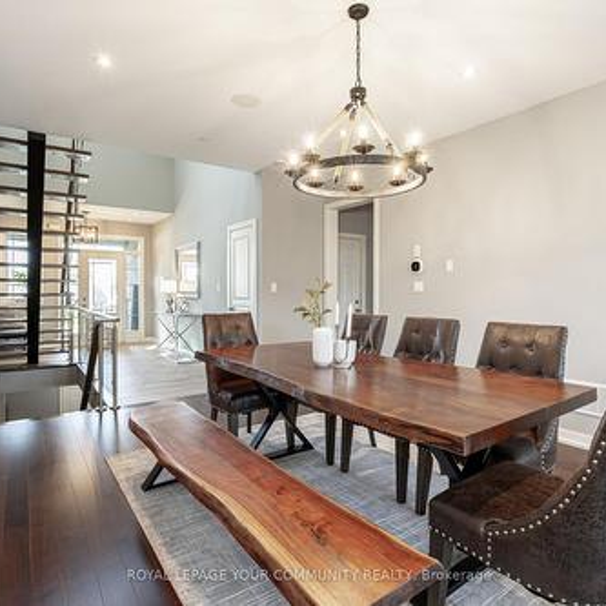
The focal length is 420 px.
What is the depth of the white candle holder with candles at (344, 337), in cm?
231.5
